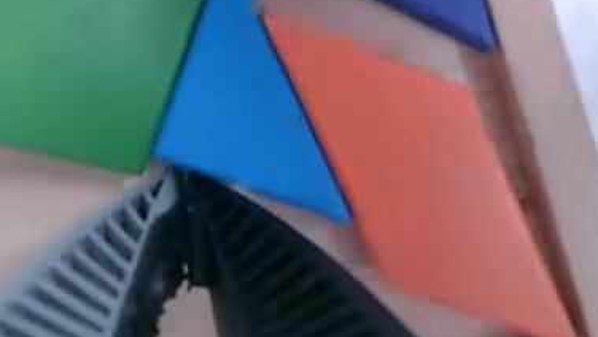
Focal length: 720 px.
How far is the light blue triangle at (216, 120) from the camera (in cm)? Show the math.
True span ≈ 2.4 cm
Edge pixels: (152, 150), (291, 86)
Span in the image = √((291 - 152)² + (150 - 86)²) = 153 px
Distance = focal length · true span / span in the image = 720 · 2.4 / 153 = 11.3 cm
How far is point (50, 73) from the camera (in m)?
0.112
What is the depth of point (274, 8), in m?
0.118
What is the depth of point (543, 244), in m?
0.123
